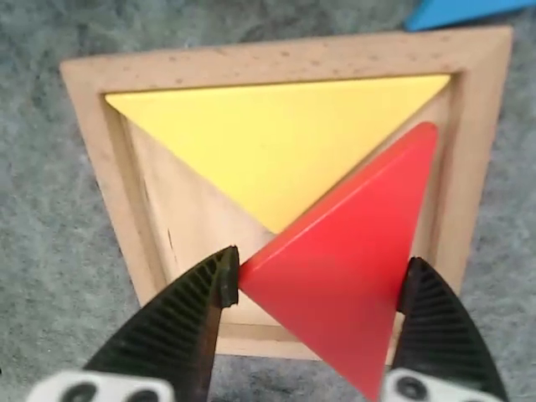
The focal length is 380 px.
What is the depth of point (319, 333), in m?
0.13
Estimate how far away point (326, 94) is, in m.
0.13
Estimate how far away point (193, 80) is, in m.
0.13
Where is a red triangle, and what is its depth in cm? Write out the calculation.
Pixel: (335, 309)
Edges: (279, 234), (407, 264)
Apparent size = √((407 − 279)² + (264 − 234)²) = 131 px
True size ≈ 4.1 cm
Depth = focal length × true size ÷ apparent size = 380 × 4.1 ÷ 131 = 11.9 cm
